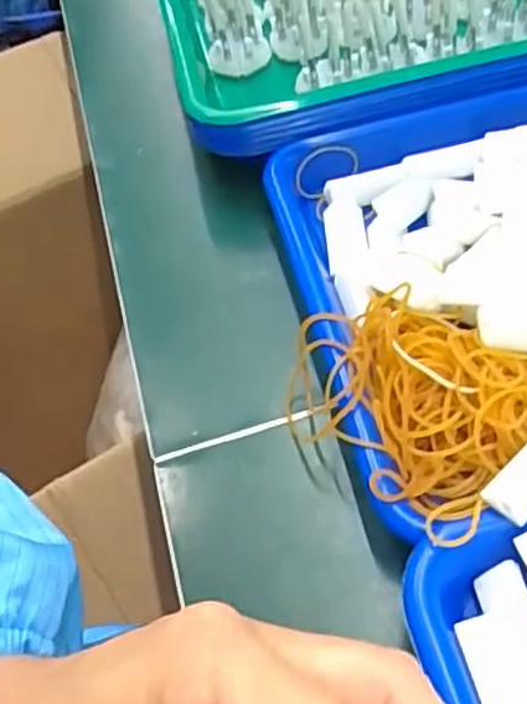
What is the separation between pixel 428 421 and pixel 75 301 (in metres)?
0.713

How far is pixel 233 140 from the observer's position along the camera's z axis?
40.4 centimetres

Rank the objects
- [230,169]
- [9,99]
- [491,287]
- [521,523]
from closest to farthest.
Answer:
[521,523] → [491,287] → [230,169] → [9,99]

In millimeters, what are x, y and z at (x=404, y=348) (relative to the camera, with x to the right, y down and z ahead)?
(59, -1, 299)

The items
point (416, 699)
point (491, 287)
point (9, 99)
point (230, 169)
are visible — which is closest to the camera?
point (416, 699)

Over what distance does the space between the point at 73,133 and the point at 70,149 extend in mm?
19

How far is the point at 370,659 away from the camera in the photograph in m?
0.186

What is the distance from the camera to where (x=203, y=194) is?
0.434 m

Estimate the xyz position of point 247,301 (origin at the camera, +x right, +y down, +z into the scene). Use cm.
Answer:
(-0.7, -2.6, 37.8)

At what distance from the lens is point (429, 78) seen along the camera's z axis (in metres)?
0.401

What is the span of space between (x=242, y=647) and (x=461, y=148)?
305 millimetres

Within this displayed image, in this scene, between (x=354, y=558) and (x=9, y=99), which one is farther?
(x=9, y=99)

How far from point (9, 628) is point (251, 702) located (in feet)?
0.315

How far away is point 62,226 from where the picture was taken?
33.67 inches

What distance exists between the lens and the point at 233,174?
0.437m

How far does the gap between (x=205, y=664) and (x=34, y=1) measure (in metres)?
1.335

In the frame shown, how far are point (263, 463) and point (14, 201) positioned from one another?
62.1 cm

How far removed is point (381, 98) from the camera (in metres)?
0.402

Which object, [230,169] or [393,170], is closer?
[393,170]

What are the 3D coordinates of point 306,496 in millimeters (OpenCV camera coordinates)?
(19, 60, 307)

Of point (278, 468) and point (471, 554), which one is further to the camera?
point (278, 468)

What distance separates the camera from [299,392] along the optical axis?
0.336 m

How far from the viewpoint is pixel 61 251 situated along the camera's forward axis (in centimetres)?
88.2
